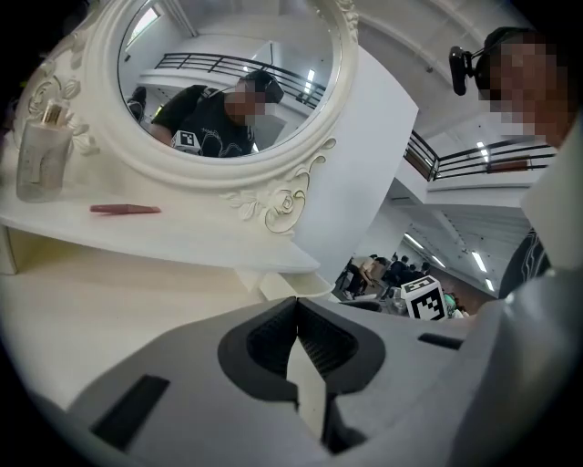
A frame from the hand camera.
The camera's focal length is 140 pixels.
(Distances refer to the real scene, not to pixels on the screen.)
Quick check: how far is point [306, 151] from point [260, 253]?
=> 24.7 centimetres
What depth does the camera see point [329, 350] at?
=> 6.6 centimetres
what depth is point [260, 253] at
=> 25.1 centimetres
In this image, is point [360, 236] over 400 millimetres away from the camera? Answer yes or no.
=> yes
